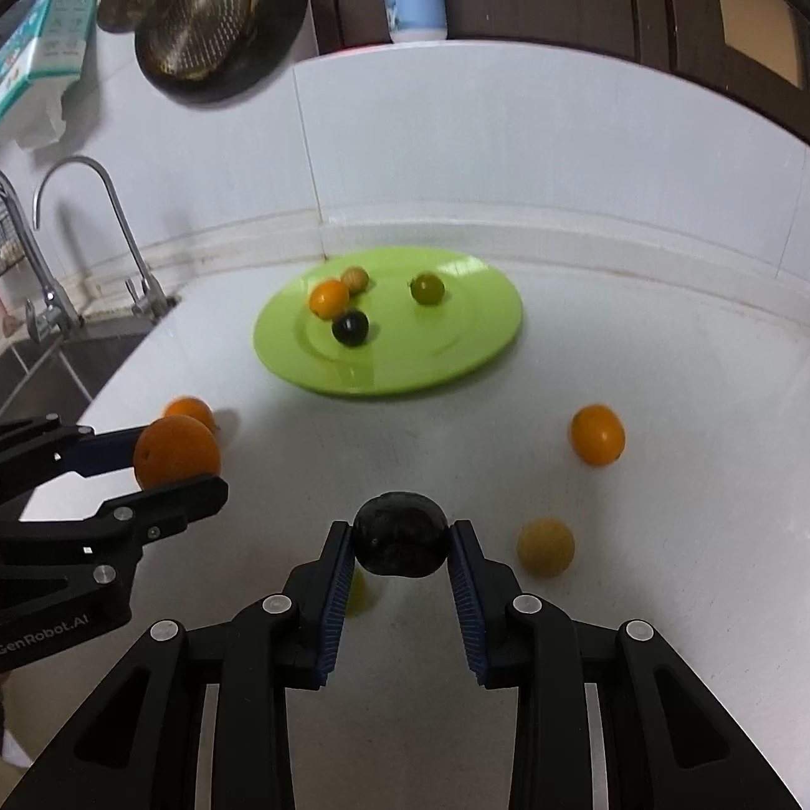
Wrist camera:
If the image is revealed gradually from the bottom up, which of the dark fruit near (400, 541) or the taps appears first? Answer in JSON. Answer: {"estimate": "the dark fruit"}
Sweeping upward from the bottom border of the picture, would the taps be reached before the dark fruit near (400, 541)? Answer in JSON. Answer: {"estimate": "no"}
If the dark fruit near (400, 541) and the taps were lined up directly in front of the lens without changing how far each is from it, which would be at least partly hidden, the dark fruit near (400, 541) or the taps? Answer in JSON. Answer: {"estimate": "the taps"}
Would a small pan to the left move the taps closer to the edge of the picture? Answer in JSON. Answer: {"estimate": "no"}
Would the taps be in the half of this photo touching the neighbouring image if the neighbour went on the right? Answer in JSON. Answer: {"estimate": "no"}
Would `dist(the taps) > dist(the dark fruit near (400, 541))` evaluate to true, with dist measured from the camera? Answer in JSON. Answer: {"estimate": "yes"}
